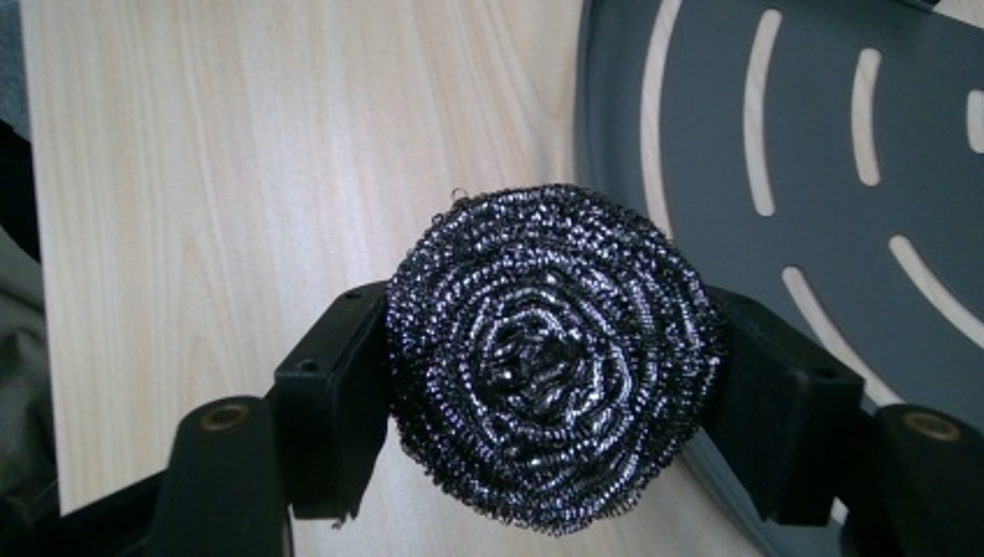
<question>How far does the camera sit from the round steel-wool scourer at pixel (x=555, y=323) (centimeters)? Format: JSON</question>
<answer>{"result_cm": 6.7}</answer>
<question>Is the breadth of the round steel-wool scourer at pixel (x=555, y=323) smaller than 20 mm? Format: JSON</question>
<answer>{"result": false}</answer>
